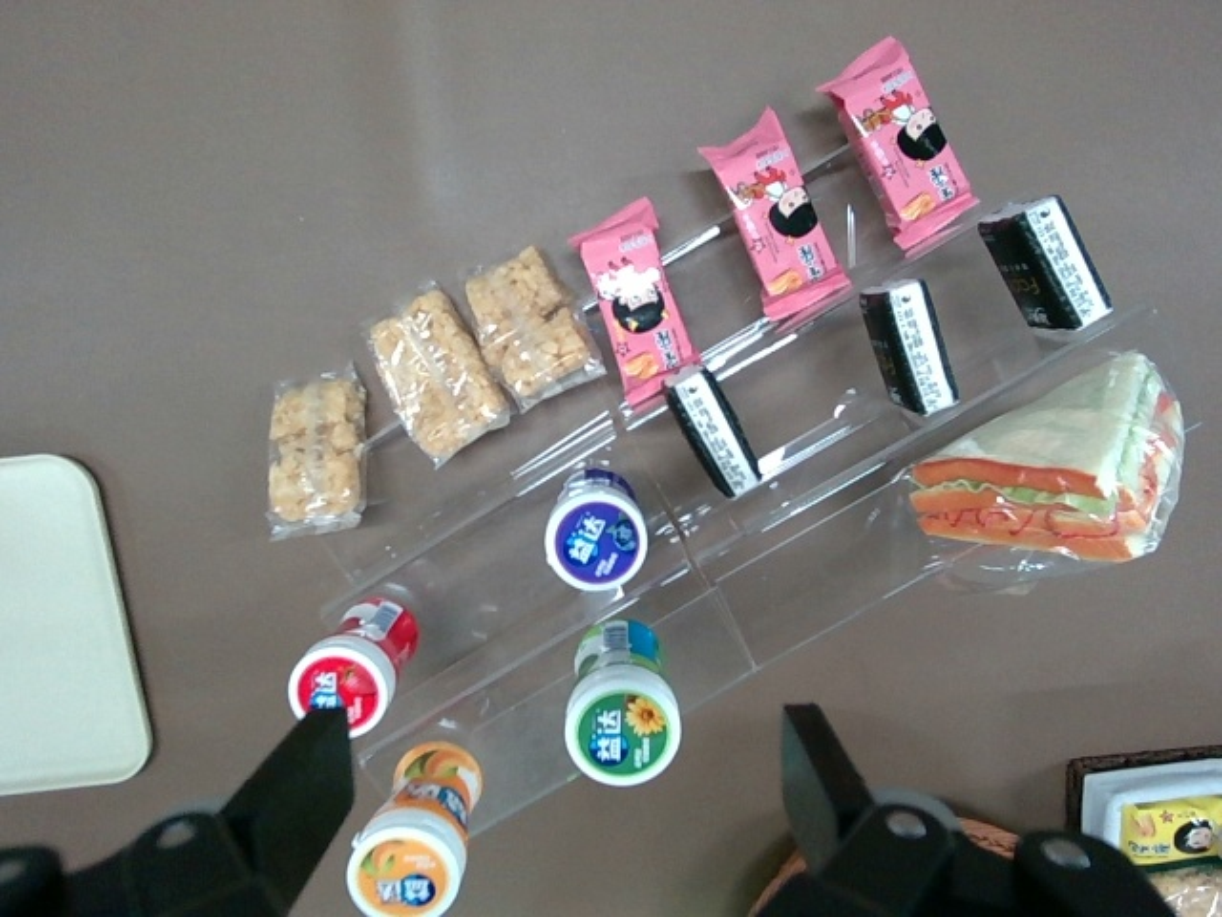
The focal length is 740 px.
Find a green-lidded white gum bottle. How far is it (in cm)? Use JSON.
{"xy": [621, 721], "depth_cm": 34.3}
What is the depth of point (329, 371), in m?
0.543
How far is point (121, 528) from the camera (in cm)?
56.0
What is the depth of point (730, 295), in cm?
53.8
